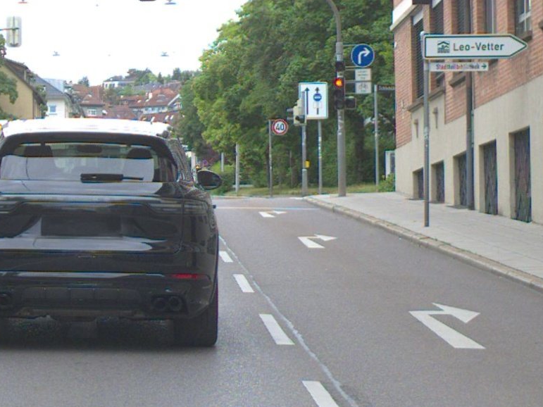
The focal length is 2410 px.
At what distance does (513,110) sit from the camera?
1766 inches

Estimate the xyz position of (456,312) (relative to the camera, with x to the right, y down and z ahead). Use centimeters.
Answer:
(171, 100, 2246)

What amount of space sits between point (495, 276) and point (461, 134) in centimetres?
2422

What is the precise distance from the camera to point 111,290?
16517 millimetres

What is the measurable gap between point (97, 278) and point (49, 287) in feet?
1.10

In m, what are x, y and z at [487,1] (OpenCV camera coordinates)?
(4.20, -3.91, 47.13)

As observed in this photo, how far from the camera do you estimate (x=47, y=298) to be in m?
16.6

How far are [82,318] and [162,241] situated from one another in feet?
2.61

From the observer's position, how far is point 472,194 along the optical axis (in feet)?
165

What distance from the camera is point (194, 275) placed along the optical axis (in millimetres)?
16615

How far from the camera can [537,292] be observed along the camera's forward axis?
2617 cm

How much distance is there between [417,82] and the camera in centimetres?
6815

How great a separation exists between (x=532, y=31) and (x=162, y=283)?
87.9 feet

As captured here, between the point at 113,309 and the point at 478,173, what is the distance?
33968mm

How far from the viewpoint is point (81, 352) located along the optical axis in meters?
17.5

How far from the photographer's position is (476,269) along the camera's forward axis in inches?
1201

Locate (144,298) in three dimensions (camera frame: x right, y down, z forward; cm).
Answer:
(-87, 65, 1655)
